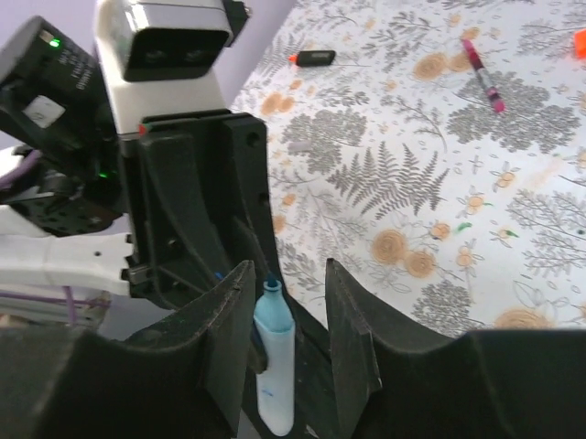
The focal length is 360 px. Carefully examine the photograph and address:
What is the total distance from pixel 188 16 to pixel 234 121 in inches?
2.05

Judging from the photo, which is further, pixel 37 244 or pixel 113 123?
pixel 37 244

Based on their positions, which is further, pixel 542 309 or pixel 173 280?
pixel 542 309

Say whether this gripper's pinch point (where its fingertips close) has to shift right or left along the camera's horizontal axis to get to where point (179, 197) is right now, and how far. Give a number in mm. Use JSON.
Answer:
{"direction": "left", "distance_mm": 51}

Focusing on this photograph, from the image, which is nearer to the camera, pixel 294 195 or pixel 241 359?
pixel 241 359

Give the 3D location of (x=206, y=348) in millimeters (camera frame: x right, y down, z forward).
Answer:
(-17, 24, 70)

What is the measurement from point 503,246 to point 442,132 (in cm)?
14.8

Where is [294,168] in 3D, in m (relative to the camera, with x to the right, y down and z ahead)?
(0.002, -0.081, 0.531)

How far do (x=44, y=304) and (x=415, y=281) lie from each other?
0.668m

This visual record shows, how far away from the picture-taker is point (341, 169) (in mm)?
473

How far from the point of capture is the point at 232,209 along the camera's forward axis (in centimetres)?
19.5

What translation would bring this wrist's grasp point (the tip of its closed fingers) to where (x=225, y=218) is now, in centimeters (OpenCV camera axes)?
(-3.6, -2.2, 5.0)

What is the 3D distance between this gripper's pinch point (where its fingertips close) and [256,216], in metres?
0.049

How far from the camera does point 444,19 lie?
0.458 meters

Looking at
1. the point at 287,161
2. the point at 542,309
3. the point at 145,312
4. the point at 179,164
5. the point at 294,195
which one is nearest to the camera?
the point at 179,164

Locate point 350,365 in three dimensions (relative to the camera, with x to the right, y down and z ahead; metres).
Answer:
(0.013, 0.033, 0.082)

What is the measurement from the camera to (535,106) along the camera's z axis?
349mm

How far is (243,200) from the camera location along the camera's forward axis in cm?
18.5

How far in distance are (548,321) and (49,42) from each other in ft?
1.266

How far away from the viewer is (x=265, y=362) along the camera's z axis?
0.567ft

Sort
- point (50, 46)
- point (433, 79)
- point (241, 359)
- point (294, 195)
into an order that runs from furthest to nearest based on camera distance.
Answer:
1. point (294, 195)
2. point (433, 79)
3. point (50, 46)
4. point (241, 359)

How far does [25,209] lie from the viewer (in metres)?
0.270

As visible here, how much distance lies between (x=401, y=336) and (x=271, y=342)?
4.02 inches

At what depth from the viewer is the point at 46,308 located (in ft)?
2.195

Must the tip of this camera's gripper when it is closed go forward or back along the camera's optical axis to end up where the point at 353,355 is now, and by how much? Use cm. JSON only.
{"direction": "back", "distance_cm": 7.3}

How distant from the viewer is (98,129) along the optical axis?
0.219 m

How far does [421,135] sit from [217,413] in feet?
1.324
